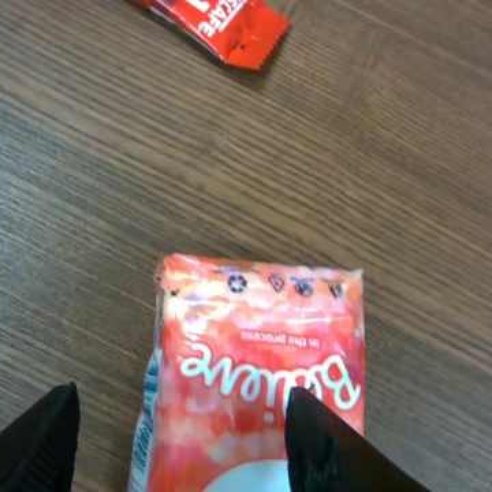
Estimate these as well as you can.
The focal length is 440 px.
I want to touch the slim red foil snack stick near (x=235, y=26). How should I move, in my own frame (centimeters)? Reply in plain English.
Estimate: 1.8 centimetres to the right, 7.6 centimetres up and 9.9 centimetres forward.
